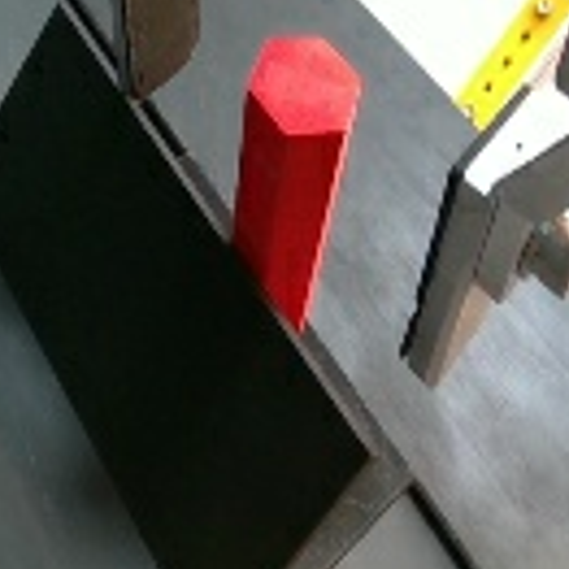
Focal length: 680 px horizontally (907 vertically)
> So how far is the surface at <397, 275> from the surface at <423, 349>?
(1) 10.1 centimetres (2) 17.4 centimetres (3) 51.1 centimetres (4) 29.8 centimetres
4
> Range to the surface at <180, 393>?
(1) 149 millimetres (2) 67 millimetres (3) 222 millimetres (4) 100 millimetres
1
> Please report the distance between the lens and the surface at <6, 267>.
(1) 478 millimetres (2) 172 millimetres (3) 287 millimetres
2
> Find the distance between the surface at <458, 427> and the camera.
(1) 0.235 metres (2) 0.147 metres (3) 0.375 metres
3
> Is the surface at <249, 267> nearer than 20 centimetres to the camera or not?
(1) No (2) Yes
2
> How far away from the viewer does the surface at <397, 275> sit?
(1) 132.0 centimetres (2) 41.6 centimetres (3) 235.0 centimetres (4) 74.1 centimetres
2
